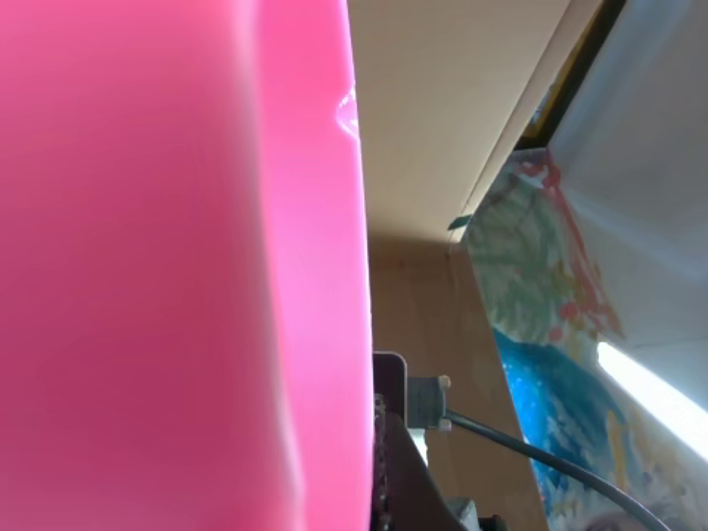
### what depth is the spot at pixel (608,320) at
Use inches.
138.5

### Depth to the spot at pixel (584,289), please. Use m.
3.575

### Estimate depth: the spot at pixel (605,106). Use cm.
347.9

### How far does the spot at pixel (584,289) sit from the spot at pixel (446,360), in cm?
299.1

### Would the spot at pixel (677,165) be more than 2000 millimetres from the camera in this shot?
Yes.

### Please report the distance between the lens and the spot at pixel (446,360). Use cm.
102.5

